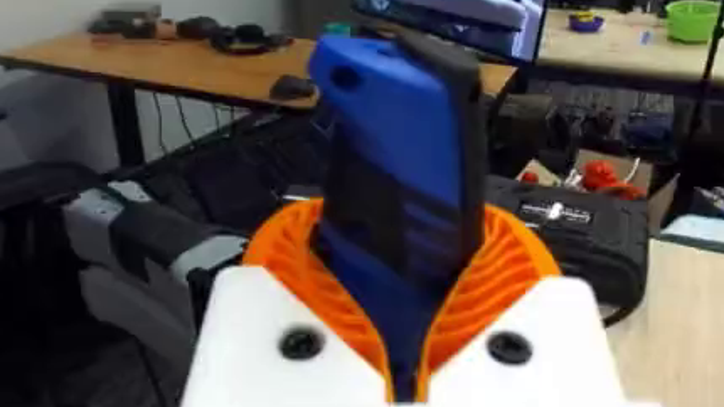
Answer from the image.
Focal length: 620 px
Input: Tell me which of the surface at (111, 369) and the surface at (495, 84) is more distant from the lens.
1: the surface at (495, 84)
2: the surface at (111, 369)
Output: 2: the surface at (111, 369)
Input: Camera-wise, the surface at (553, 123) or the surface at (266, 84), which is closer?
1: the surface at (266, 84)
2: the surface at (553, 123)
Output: 1: the surface at (266, 84)
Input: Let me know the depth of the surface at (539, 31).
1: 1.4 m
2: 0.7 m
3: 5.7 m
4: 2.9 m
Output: 1: 1.4 m
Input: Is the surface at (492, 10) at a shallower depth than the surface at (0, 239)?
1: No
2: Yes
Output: 2: Yes
